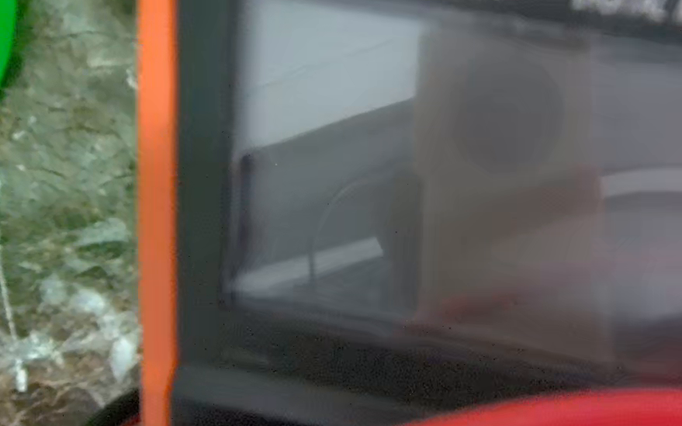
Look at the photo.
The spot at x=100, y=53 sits 115 millimetres from the camera.
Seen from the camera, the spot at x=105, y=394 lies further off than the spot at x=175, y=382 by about 58 millimetres.
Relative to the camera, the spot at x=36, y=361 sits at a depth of 128 millimetres.
